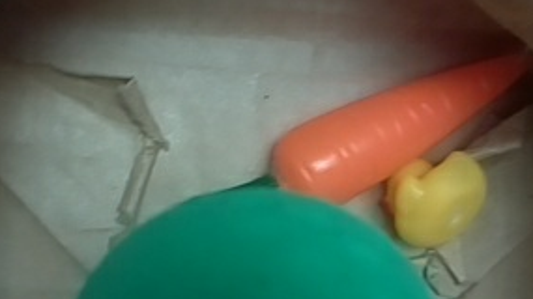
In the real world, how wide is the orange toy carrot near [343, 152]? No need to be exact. 2 centimeters.
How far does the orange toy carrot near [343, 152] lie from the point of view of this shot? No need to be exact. 19 centimeters.
